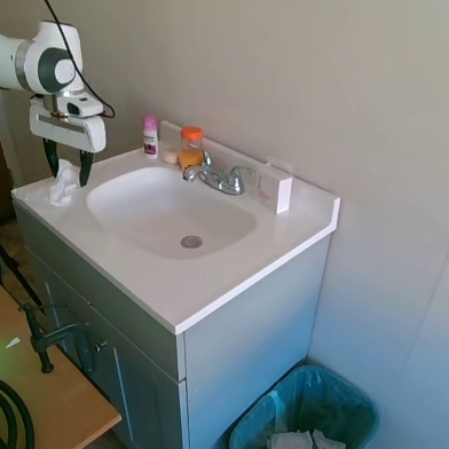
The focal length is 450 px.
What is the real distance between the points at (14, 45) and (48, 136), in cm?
23.6
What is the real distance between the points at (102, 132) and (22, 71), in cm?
20.3
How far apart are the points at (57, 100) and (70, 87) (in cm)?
3.8
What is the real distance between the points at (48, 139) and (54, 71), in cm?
23.6
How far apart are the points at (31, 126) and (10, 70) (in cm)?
22.1
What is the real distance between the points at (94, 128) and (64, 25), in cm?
20.6
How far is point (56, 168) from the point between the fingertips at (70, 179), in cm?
4.3
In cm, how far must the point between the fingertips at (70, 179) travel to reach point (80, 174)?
5.4
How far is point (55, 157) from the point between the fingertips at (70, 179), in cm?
6.1
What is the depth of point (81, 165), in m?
1.04
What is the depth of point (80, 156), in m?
1.03
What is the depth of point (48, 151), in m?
1.07
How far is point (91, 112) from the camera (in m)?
0.96
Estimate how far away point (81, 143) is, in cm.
100.2
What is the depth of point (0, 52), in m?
0.84
